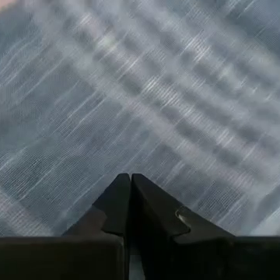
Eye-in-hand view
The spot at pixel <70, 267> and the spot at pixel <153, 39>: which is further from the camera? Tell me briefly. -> Looks like the spot at pixel <153, 39>.
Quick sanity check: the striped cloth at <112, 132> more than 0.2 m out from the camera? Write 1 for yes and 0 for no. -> 0
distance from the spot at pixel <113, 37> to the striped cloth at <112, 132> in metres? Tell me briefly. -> About 0.051 m apart.
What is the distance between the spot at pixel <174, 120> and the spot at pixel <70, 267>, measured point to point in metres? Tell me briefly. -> 0.104 m
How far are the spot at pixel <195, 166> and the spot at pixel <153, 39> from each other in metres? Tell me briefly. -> Estimated: 0.070 m.
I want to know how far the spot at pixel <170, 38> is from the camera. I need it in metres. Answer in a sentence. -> It's 0.139 m away.
